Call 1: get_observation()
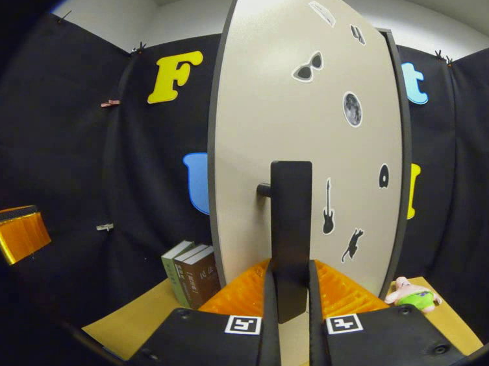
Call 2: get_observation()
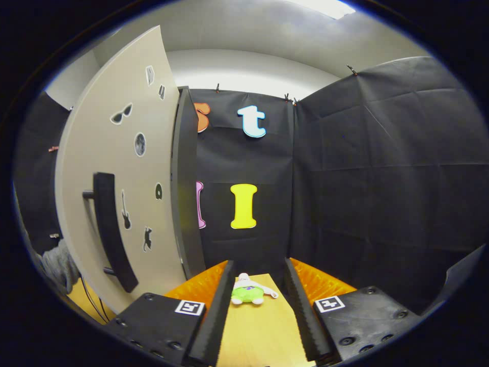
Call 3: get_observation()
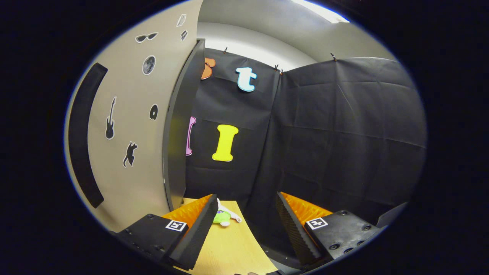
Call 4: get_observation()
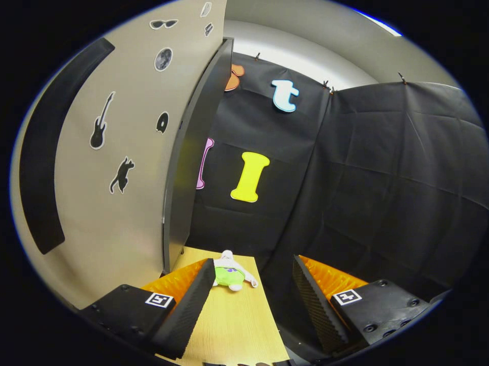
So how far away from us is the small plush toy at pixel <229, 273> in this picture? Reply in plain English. 46.2 centimeters.
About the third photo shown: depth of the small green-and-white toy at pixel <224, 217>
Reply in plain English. I'd say 44.7 centimeters.
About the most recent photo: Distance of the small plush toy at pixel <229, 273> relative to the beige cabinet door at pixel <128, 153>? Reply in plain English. It comes to 49.4 centimeters.
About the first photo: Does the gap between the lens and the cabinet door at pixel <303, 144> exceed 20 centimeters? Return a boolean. false
